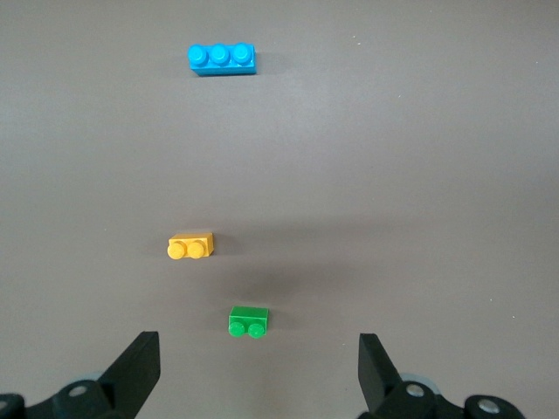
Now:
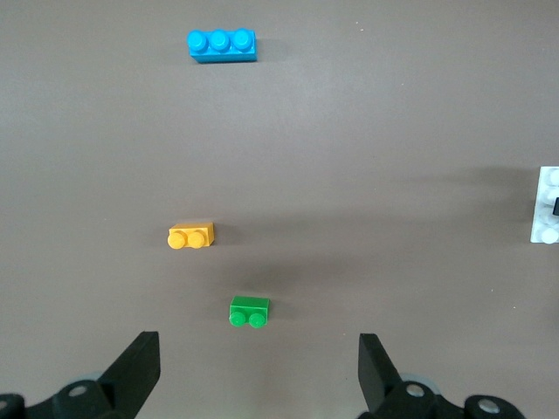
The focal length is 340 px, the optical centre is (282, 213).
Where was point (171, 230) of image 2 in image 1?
[171, 241]
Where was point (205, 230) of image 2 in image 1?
[205, 240]
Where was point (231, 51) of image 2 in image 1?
[231, 64]
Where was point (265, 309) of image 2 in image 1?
[264, 319]
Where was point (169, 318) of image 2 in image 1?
[168, 328]
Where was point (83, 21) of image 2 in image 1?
[86, 35]
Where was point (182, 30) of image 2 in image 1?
[183, 44]
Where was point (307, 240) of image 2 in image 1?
[306, 250]
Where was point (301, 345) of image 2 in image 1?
[301, 355]
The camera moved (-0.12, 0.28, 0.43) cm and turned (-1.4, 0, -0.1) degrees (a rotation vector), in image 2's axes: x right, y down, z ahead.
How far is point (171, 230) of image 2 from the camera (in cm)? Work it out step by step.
In image 1: (171, 241)
Lens distortion: small
With the camera's turn undone = (171, 241) rotated by (1.4, 0, 0.1) degrees = (171, 232)
Disparity in y = 232 - 230 = 2 px, too small to triangulate
Depth by eye ≈ 53.9 cm
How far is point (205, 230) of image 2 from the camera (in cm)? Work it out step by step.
In image 1: (205, 240)
Lens distortion: small
With the camera's turn undone = (205, 240) rotated by (1.4, 0, 0.1) degrees = (205, 232)
Disparity in y = 232 - 230 = 2 px, too small to triangulate
Depth by eye ≈ 53.4 cm
